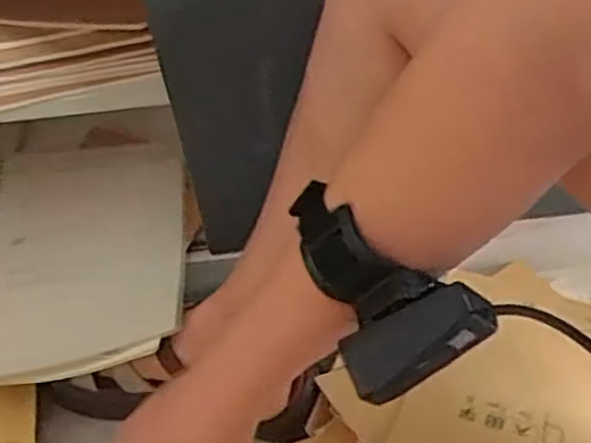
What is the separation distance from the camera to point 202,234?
0.722 m

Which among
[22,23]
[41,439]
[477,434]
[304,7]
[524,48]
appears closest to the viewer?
[524,48]

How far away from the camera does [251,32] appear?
545 millimetres

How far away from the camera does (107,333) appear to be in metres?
0.656

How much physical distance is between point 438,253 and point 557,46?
0.362 ft

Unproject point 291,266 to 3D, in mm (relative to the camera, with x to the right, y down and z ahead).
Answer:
(-2, 23, 385)

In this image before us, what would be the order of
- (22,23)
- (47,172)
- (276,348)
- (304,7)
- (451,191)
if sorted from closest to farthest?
(451,191) → (276,348) → (304,7) → (22,23) → (47,172)

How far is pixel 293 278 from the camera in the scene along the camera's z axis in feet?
1.259

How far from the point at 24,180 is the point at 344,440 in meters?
0.411

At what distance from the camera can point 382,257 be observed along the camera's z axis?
0.353m

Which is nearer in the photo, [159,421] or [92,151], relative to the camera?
[159,421]

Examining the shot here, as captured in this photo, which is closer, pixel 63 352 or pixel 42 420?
pixel 63 352

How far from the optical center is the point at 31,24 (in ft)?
1.915

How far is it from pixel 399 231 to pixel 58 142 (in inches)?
21.78

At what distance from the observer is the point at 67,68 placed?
23.05 inches

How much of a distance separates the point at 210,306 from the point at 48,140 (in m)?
0.310

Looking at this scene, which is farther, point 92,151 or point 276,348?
point 92,151

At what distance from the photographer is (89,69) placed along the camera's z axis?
0.589m

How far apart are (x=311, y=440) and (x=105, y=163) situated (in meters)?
0.354

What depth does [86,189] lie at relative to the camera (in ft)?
2.543

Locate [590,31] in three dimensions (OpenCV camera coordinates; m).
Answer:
(0.109, -0.070, 0.280)

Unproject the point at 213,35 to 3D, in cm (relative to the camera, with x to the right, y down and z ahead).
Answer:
(-5.9, -13.2, 54.4)

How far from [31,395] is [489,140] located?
0.545 meters
